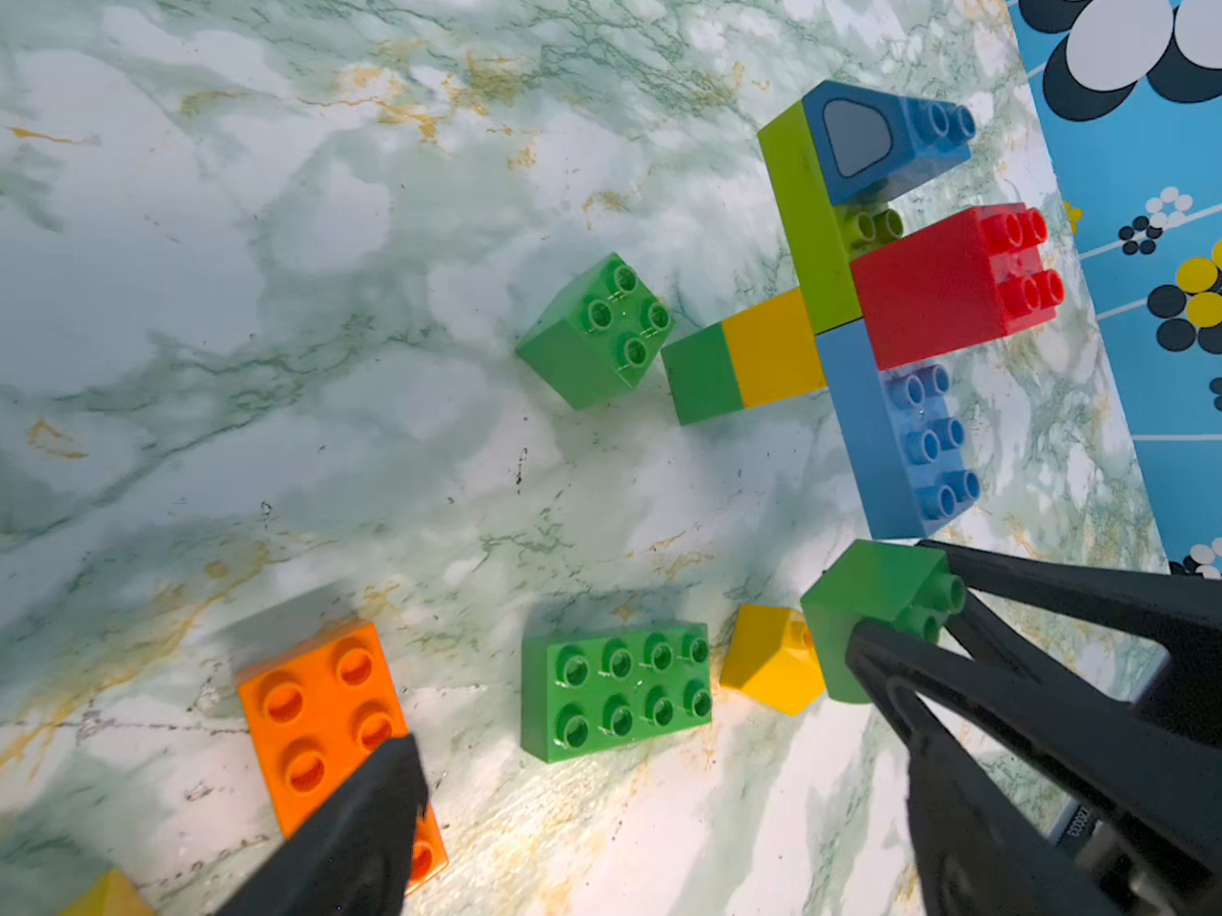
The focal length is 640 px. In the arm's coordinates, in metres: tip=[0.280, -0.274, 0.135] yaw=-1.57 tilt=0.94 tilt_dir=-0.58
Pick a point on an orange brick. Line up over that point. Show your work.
Orange brick: at (322, 712)
Where the gripper would land: (404, 688)
Error right in the image ≈ -0.025 m
Error up in the image ≈ -0.002 m
Image right, in the arm's axes = (cos(yaw), sin(yaw)) = (cos(-1.57), sin(-1.57)) = (0.001, -1.000)
Image up, in the arm's axes = (-sin(yaw), cos(yaw)) = (1.000, 0.001)
Move = error right × image right + error up × image up = -0.025 × (0.001, -1.000) + (-0.002) × (1.000, 0.001) = (-0.002, 0.025) m
New position = tip + move = (0.280, -0.274) + (-0.002, 0.025) = (0.278, -0.249) m
Length of the move = √((-0.002)² + 0.025²) = 0.025 m
Already lined up (within 0.02 m)? 0.025 ≥ 0.02, so no
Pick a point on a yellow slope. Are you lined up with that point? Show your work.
Yellow slope: at (772, 660)
Where the gripper would land: (404, 688)
Error right in the image ≈ 0.125 m
Error up in the image ≈ 0.004 m
Image right, in the arm's axes = (cos(yaw), sin(yaw)) = (cos(-1.57), sin(-1.57)) = (0.001, -1.000)
Image up, in the arm's axes = (-sin(yaw), cos(yaw)) = (1.000, 0.001)
Move = error right × image right + error up × image up = 0.125 × (0.001, -1.000) + 0.004 × (1.000, 0.001) = (0.004, -0.125) m
New position = tip + move = (0.280, -0.274) + (0.004, -0.125) = (0.284, -0.399) m
Length of the move = √(0.004² + (-0.125)²) = 0.125 m
Lined up (within 0.02 m)? 0.125 ≥ 0.02, so no
